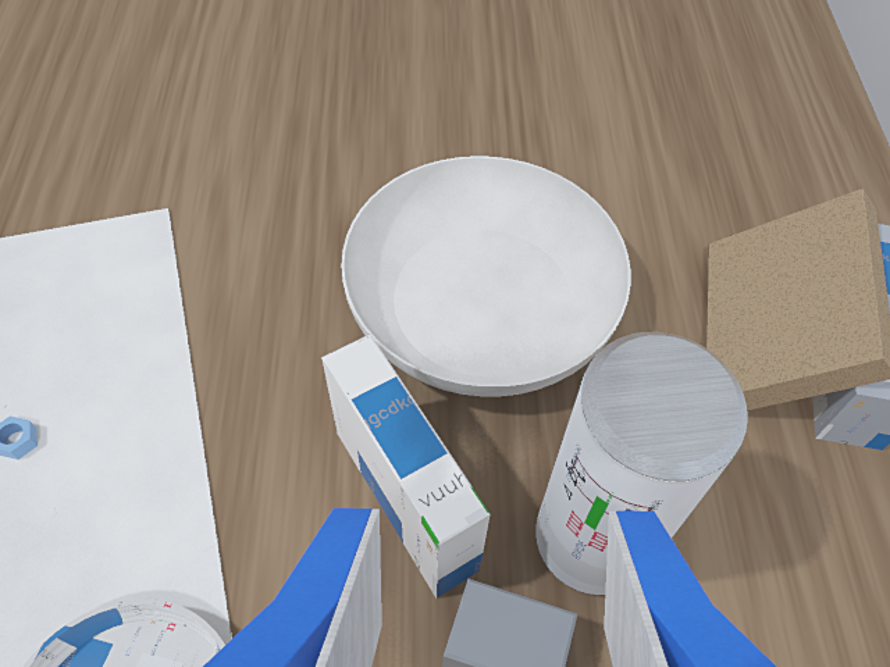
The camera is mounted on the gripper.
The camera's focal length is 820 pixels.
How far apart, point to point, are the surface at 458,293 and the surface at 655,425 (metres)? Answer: Approx. 0.200 metres
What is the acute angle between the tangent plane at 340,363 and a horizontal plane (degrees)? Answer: Approx. 0°
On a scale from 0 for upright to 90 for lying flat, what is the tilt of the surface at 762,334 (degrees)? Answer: Approx. 45°
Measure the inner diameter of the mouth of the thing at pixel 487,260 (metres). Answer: Approx. 0.140 metres
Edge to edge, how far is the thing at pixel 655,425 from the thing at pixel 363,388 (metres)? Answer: Approx. 0.027 metres
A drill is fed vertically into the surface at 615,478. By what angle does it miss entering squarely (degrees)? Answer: Approx. 90°
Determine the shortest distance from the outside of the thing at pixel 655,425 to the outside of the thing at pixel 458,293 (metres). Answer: Approx. 0.039 metres
